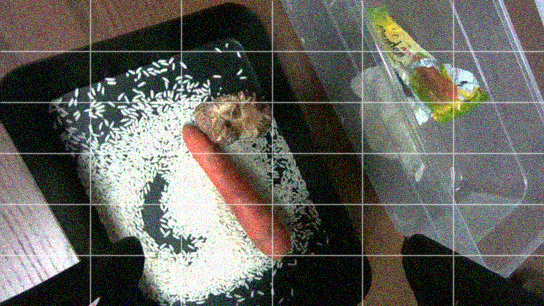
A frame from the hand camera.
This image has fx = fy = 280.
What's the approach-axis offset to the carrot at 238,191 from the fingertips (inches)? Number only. 4.6
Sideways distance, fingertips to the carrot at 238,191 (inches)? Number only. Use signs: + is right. -1.1
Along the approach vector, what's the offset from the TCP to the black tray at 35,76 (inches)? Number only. 4.5
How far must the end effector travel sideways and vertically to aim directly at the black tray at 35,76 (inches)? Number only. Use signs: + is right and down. (-6.2, -1.5)
